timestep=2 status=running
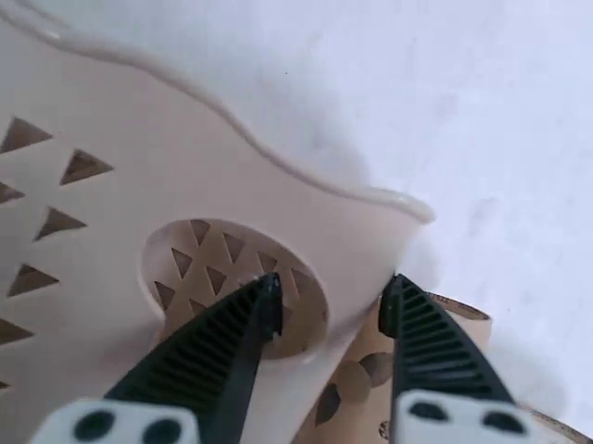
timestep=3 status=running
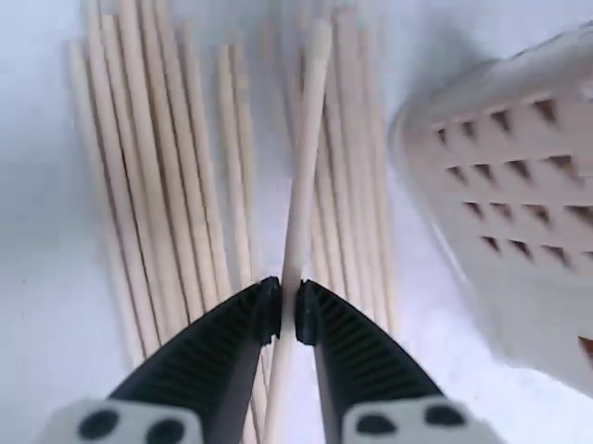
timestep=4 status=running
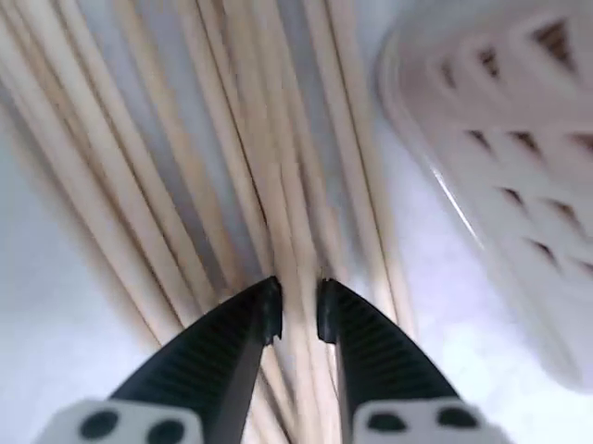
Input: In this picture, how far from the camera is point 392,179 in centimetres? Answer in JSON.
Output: {"value_cm": 13.5}
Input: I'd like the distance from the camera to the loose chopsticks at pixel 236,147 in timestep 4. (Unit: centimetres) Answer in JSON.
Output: {"value_cm": 11.8}
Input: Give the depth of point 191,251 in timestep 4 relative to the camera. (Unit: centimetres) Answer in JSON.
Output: {"value_cm": 12.4}
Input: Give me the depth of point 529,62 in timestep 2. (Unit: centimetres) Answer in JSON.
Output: {"value_cm": 17.9}
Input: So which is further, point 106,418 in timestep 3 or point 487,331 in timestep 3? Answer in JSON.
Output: {"value": "point 487,331 in timestep 3"}
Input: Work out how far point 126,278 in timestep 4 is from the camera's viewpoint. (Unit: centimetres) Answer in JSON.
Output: {"value_cm": 12.2}
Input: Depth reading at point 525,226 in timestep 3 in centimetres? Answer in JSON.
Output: {"value_cm": 16.1}
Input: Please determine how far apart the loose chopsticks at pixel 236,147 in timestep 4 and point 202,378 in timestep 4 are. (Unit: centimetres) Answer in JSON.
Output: {"value_cm": 6.1}
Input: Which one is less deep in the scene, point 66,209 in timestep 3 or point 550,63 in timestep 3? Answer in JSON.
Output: {"value": "point 550,63 in timestep 3"}
